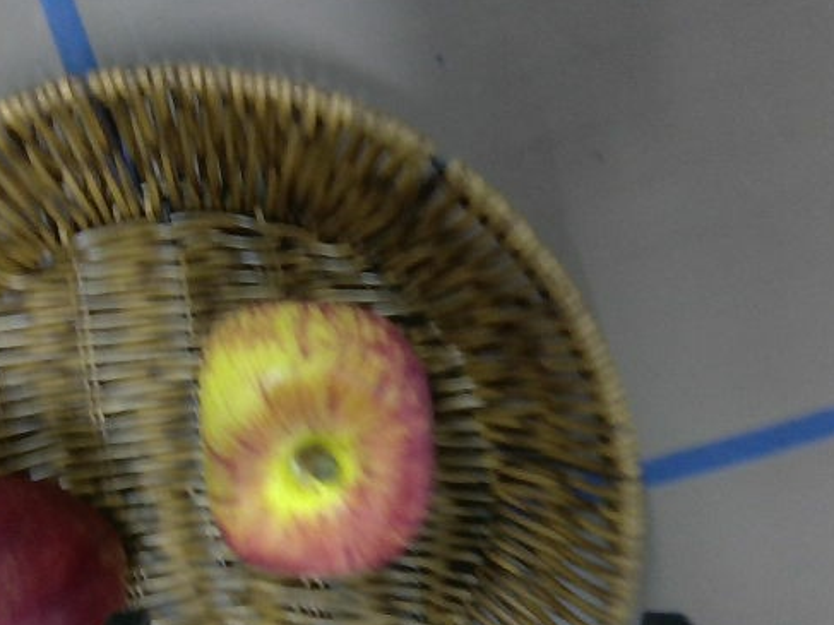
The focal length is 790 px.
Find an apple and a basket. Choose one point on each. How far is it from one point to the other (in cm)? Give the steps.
Apple: at (314, 389), depth ≈ 18.1 cm
Basket: at (5, 312), depth ≈ 24.4 cm
Gap across the image ≈ 9.7 cm
Depth gap = 24.4 − 18.1 = 6.3 cm
Distance = √(gap across the image² + depth gap²) = √(9.7² + 6.3²) = 11.6 cm
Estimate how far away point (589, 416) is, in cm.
21.8
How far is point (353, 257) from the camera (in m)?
0.23
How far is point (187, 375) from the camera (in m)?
0.25
